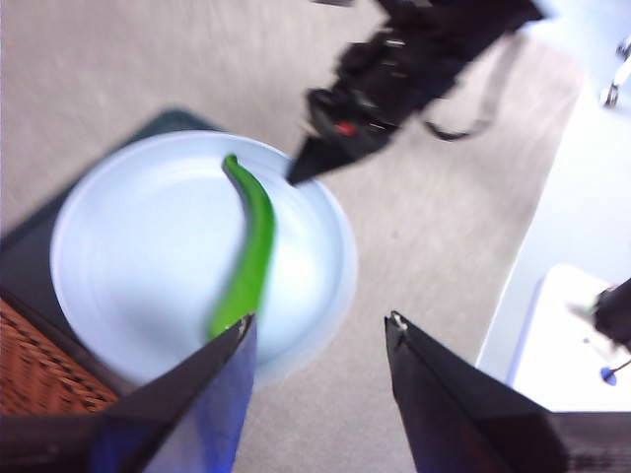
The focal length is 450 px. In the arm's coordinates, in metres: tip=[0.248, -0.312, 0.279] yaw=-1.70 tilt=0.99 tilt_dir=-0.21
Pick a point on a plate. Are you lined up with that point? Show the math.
Plate: pixel (149, 237)
Where the gripper would land if it went straight down: (280, 472)
Gap right in the picture: about -0.114 m
Gap up in the picture: about 0.151 m
Picture right, in the arm's axes = (cos(yaw), sin(yaw)) = (cos(-1.70), sin(-1.70)) = (-0.129, -0.992)
Picture up, in the arm's axes = (-sin(yaw), cos(yaw)) = (0.992, -0.129)
Move = gap right * picture right + gap up * picture up = -0.114 * (-0.129, -0.992) + 0.151 * (0.992, -0.129) = (0.164, 0.094) m
New position = tip + move = (0.248, -0.312) + (0.164, 0.094) = (0.412, -0.218) m
Distance to move = sqrt(0.164^2 + 0.094^2) = 0.189 m
Lined up (within 0.02 m)? 0.189 >= 0.02, so no
